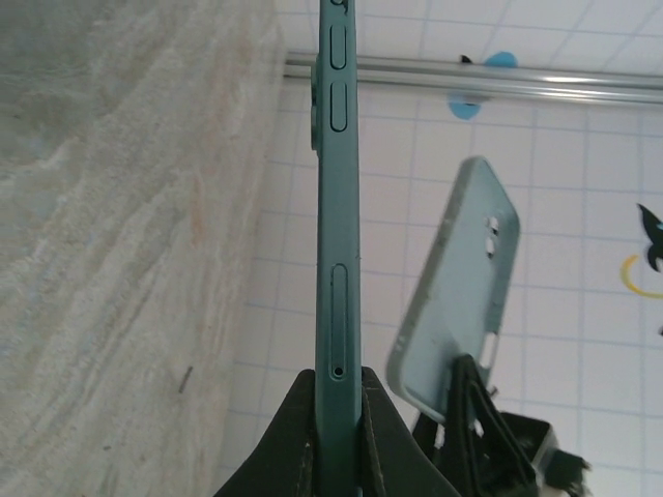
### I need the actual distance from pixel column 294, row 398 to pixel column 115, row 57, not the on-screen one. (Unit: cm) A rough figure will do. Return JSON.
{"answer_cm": 22}

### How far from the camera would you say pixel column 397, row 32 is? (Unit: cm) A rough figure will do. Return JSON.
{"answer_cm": 55}

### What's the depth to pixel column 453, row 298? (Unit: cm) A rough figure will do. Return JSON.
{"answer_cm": 22}

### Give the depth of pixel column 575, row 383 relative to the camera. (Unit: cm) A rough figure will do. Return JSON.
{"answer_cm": 53}

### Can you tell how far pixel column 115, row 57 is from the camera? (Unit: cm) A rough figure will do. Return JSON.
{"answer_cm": 21}

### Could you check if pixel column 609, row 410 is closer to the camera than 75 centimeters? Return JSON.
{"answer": true}

